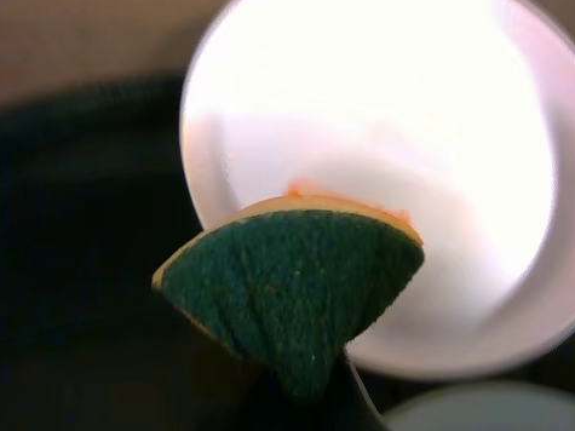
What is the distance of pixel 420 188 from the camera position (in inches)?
7.25

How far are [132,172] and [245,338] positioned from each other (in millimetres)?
120

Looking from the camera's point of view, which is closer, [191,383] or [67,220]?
[191,383]

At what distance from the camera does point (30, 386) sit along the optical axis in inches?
5.07

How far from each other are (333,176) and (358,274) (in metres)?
0.110

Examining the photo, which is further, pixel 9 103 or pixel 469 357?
pixel 9 103

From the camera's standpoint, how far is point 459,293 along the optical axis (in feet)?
0.530

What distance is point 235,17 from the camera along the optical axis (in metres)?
0.167

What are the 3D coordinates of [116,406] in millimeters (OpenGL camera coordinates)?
(-55, -62, -129)

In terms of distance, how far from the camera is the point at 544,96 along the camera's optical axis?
180mm

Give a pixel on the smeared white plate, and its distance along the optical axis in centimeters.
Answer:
[406,154], 18.8 centimeters

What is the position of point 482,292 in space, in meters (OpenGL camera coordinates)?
(0.083, -0.033, -0.162)

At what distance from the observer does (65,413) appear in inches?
4.98

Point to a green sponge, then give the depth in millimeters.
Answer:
(297, 281), 75 millimeters

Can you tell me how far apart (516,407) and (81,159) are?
202mm

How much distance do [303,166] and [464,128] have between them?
81 mm

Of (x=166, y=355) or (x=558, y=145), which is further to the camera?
(x=558, y=145)

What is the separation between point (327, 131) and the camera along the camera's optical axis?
18.5 centimetres

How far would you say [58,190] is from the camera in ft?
0.533
